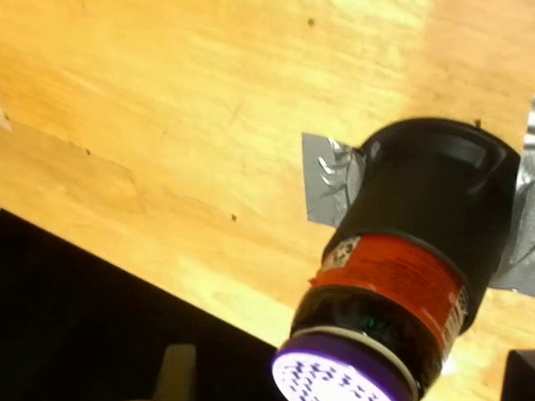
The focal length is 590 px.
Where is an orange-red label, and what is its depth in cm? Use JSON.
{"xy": [378, 264], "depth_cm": 26.7}
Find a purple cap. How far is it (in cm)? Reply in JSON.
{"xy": [338, 381], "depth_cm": 25.2}
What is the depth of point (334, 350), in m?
0.244
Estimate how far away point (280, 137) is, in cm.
35.9
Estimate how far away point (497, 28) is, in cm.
24.7
